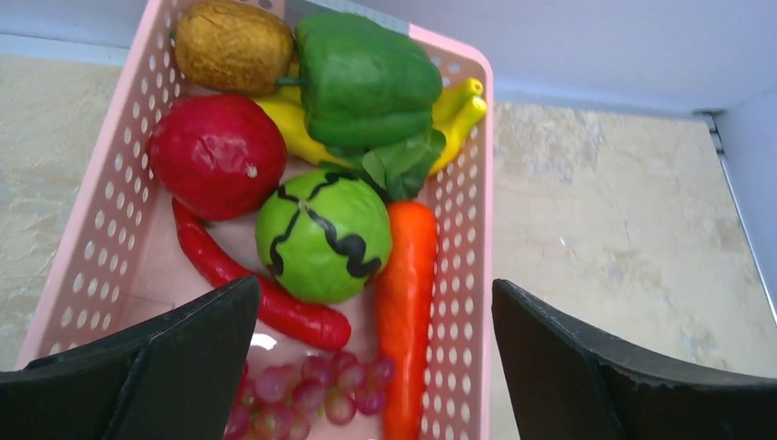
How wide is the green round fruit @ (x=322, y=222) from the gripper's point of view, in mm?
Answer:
74 millimetres.
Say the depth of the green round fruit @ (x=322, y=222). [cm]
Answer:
20.5 centimetres.
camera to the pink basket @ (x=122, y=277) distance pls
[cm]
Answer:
22.0 centimetres.
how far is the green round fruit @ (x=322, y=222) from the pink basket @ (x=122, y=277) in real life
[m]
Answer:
0.121 metres.
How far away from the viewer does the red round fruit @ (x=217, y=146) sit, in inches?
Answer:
8.1 inches.
